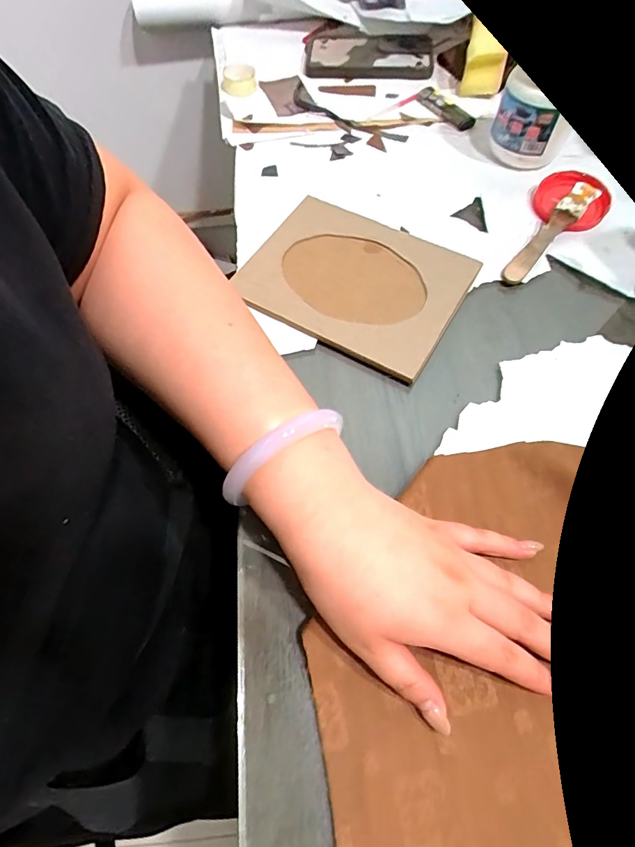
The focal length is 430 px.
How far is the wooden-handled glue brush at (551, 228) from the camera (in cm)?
40.7
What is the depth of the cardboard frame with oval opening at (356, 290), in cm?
39.8
